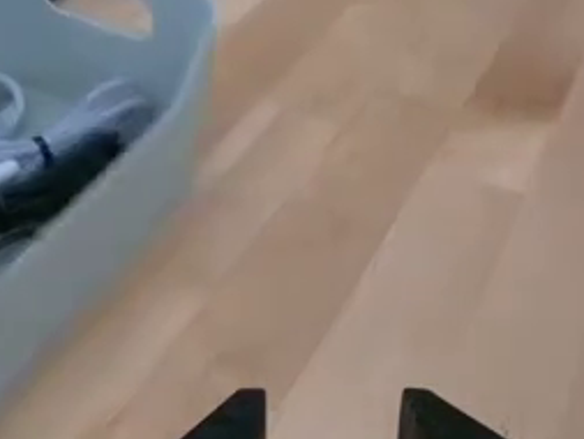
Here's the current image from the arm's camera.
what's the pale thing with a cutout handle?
a plastic bin
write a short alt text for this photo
blurry wrist-camera view of a wooden surface with a bin of cables at the left.
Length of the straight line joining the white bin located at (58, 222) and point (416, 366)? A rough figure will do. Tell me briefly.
That's roughly 150 millimetres.
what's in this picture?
a pale bin holding bundled cables sits on a light wood surface, with two dark gripper tips showing at the bottom edge.
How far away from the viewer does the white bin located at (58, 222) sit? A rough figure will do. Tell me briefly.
I'd estimate 249 millimetres.
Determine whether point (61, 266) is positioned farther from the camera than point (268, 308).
No.
